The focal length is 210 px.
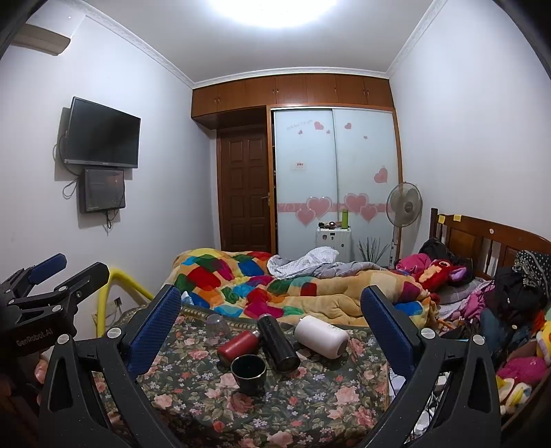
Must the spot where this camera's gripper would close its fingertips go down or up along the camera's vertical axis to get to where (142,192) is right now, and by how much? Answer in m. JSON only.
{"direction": "up", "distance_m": 0.343}

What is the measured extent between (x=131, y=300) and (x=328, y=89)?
294.7 centimetres

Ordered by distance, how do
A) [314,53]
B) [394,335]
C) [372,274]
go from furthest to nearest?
[314,53], [372,274], [394,335]

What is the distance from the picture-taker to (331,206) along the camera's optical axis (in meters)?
2.287

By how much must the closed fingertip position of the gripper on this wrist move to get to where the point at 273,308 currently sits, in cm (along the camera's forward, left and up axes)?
(75.0, -1.9, -31.4)

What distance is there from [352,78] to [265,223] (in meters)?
2.316

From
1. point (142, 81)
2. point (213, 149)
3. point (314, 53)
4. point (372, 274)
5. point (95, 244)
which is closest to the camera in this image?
point (372, 274)

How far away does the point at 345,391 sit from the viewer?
339 millimetres

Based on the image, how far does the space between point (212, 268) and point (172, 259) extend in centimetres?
122.7

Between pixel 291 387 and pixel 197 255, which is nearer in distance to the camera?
pixel 291 387

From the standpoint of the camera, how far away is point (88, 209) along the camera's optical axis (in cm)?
96.4

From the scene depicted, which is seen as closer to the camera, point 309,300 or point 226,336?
point 226,336

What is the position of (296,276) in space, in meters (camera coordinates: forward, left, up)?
(1.117, -0.147, -0.261)

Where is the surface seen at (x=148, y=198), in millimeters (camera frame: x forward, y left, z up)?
(1697, 1092, 267)

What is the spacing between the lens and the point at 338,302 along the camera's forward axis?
0.817 metres

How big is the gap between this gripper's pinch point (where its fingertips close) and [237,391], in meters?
0.410

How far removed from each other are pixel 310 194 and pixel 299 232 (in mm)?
446

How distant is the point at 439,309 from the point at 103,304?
1.983 meters

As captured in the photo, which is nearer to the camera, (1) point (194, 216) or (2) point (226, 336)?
(2) point (226, 336)

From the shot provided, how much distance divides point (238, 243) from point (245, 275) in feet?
6.500

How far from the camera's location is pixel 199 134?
2.643m

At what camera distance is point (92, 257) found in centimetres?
105.0

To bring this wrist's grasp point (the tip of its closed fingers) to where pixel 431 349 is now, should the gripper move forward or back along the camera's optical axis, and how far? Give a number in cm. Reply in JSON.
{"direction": "back", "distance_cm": 7.7}

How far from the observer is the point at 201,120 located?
2.508m

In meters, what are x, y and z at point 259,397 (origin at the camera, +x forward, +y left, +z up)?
(0.352, 0.019, -0.365)

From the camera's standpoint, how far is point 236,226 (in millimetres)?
3148

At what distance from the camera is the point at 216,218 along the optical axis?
3.177 meters
